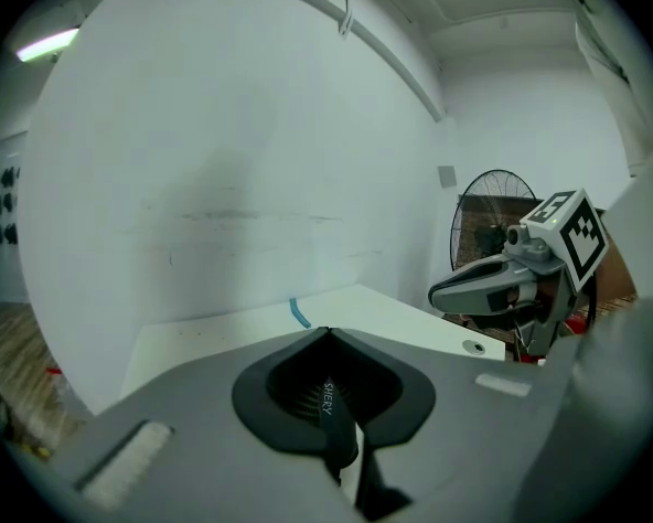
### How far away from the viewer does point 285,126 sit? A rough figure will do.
around 0.38 m

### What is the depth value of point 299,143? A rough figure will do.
around 0.43 m

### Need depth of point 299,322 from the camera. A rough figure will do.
around 0.43 m

